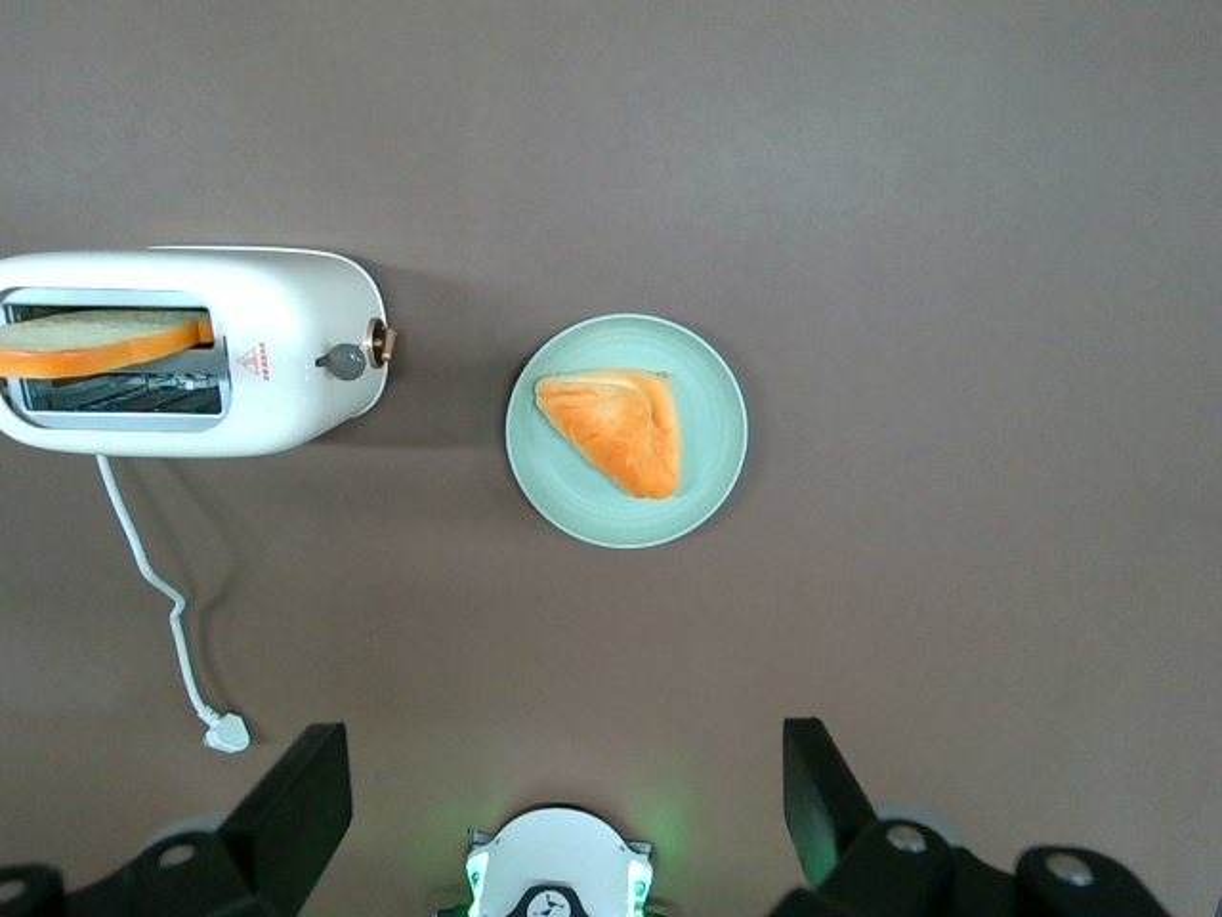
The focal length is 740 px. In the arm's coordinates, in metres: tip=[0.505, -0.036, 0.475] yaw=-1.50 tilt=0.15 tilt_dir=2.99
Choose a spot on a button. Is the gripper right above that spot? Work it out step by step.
Button: pixel (346, 360)
Going straight down, the gripper lands at: (627, 372)
Gap right in the picture ~ -0.177 m
Gap up in the picture ~ 0.031 m
Picture right, in the arm's axes = (cos(yaw), sin(yaw)) = (cos(-1.50), sin(-1.50)) = (0.071, -0.997)
Picture up, in the arm's axes = (-sin(yaw), cos(yaw)) = (0.997, 0.071)
Move = gap right * picture right + gap up * picture up = -0.177 * (0.071, -0.997) + 0.031 * (0.997, 0.071) = (0.018, 0.179) m
Goal = tip + move = (0.505, -0.036) + (0.018, 0.179) = (0.523, 0.143) m
Distance to move = sqrt(0.018**2 + 0.179**2) = 0.180 m
Lined up (within 0.02 m)? 0.180 >= 0.02, so no
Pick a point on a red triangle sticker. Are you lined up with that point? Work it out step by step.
Red triangle sticker: pixel (268, 360)
Going straight down, the gripper lands at: (627, 372)
Gap right in the picture ~ -0.218 m
Gap up in the picture ~ 0.035 m
Picture right, in the arm's axes = (cos(yaw), sin(yaw)) = (cos(-1.50), sin(-1.50)) = (0.071, -0.997)
Picture up, in the arm's axes = (-sin(yaw), cos(yaw)) = (0.997, 0.071)
Move = gap right * picture right + gap up * picture up = -0.218 * (0.071, -0.997) + 0.035 * (0.997, 0.071) = (0.019, 0.220) m
Goal = tip + move = (0.505, -0.036) + (0.019, 0.220) = (0.524, 0.184) m
Distance to move = sqrt(0.019**2 + 0.220**2) = 0.221 m
Lined up (within 0.02 m)? 0.221 >= 0.02, so no
